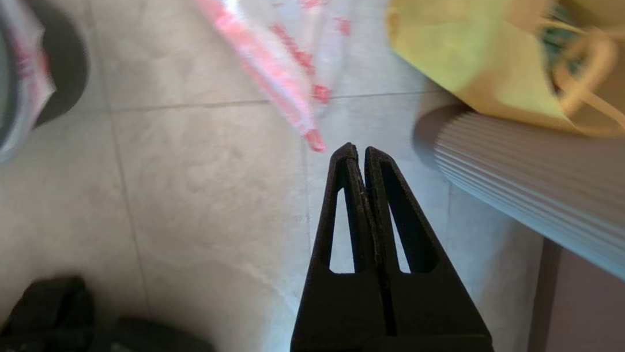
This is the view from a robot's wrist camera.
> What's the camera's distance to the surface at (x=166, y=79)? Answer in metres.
0.588m
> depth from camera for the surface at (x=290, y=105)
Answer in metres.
0.487m
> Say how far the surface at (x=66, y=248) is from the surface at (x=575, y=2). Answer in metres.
0.807m
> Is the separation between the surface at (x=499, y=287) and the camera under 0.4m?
No
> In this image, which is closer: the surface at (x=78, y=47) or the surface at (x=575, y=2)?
The surface at (x=575, y=2)
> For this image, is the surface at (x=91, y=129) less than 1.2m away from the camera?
Yes
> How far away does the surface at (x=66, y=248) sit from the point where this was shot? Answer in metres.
0.628m
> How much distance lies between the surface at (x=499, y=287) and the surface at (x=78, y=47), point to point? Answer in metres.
0.953m
